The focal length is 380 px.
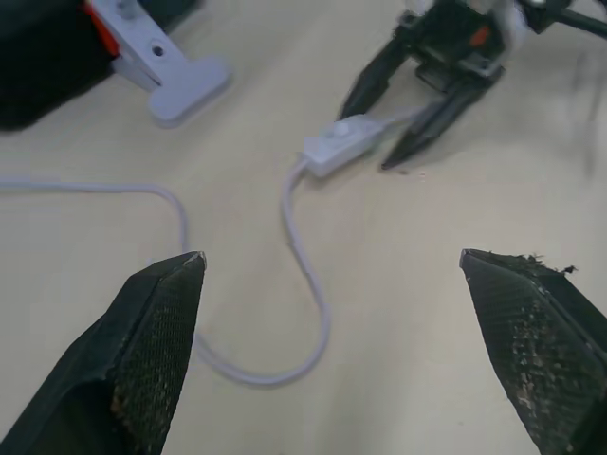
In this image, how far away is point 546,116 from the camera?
271 millimetres

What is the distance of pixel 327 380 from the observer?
18.9 centimetres

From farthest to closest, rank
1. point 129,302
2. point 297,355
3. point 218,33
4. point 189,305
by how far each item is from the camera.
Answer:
point 218,33 > point 297,355 > point 189,305 > point 129,302

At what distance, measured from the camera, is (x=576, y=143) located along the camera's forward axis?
258mm

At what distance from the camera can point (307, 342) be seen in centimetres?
20.0

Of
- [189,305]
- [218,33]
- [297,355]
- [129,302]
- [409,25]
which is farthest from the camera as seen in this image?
[218,33]

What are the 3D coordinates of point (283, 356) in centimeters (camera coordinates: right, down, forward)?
(-1.1, 6.7, 19.6)

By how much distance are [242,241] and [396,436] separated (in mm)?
136

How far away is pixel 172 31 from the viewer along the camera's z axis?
35.8 centimetres

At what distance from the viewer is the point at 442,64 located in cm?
24.3

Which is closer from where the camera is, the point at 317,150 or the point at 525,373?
the point at 525,373

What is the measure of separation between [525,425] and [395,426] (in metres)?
0.118

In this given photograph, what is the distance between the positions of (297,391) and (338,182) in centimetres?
13.5

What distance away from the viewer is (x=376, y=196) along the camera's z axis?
0.808 feet

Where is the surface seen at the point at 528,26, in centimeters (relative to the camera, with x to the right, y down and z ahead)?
(14.0, -12.7, 23.0)

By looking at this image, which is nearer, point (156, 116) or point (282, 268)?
point (282, 268)

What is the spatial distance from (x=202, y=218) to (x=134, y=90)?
154 millimetres

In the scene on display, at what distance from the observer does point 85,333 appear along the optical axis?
2.52 inches

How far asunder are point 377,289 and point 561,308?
149 mm

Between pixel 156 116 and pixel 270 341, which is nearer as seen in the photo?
pixel 270 341

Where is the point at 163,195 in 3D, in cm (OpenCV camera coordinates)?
(-9.6, -2.3, 25.5)

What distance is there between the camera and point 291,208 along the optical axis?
246mm

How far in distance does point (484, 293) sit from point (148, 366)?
0.249 ft
